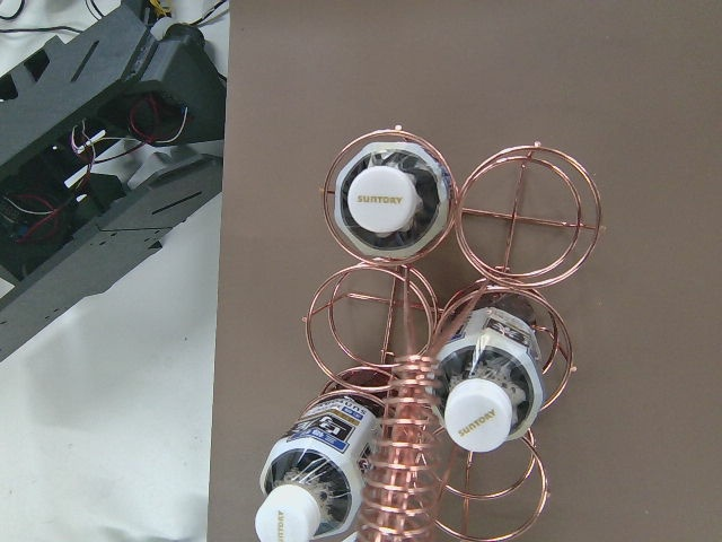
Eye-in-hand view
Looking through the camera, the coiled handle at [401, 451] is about 0.261m away.
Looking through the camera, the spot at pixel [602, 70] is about 0.411m away.
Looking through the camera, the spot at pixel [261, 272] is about 0.484m away.
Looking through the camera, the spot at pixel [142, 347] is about 0.623m away.
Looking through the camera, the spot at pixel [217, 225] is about 0.588m away.
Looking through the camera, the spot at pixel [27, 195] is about 0.541m away.
